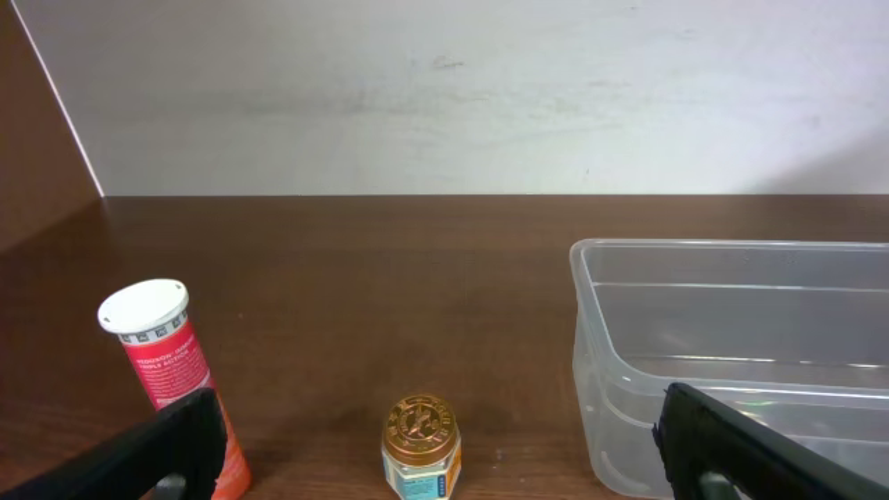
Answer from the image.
[INFO] tip-to-small gold-lidded jar offset: Left: 1.3 centimeters / down: 11.9 centimeters / forward: 10.0 centimeters
[INFO] the container @ (x=745, y=318) horizontal offset from tool tip: Right: 21.1 centimeters
[INFO] the container @ (x=745, y=318) forward separation from the fingertips along the approach axis: 19.2 centimeters
